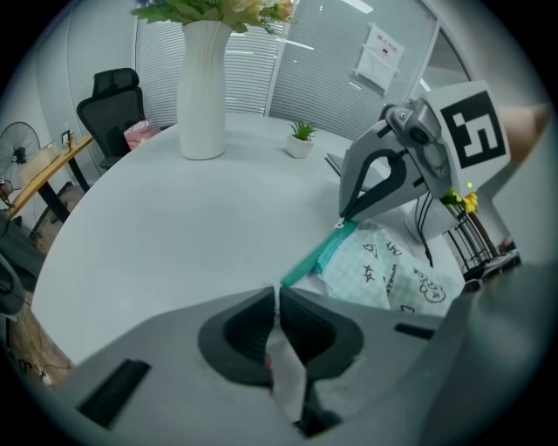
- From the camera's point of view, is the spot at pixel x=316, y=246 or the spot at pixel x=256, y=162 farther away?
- Measured from the camera, the farther of the spot at pixel x=256, y=162 and the spot at pixel x=316, y=246 is the spot at pixel x=256, y=162.
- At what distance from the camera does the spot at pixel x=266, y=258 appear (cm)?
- In this image, the depth of the spot at pixel x=266, y=258 is roughly 12.7 cm.
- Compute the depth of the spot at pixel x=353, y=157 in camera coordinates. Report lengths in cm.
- The spot at pixel x=353, y=157 sits 11.8 cm from the camera.
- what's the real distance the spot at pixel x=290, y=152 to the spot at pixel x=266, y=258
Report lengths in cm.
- Going straight from the spot at pixel x=290, y=152 to the spot at pixel x=266, y=258 covers 26.4 cm.
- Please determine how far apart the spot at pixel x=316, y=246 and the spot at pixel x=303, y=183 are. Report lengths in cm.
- distance from the spot at pixel x=316, y=246 to the spot at pixel x=303, y=183 is roughly 12.8 cm
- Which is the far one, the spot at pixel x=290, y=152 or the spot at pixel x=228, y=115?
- As for the spot at pixel x=290, y=152 and the spot at pixel x=228, y=115, the farther away is the spot at pixel x=228, y=115.
